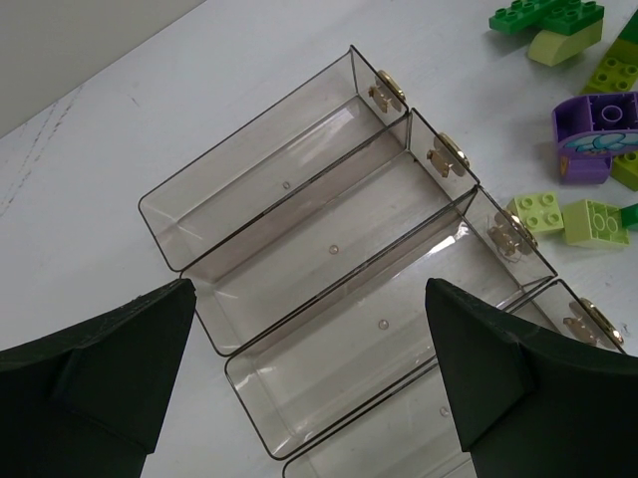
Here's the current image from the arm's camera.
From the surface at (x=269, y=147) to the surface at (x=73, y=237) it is 224 mm.
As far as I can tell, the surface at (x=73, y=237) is 399 mm from the camera.
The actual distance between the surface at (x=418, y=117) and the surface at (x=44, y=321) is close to 397 mm.
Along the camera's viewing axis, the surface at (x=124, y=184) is 402 mm out.
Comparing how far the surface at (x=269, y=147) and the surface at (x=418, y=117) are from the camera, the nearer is the surface at (x=418, y=117).
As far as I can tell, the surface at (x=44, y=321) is 382 mm from the camera.
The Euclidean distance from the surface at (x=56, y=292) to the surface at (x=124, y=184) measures 127 mm.
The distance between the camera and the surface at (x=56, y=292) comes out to 387 mm.
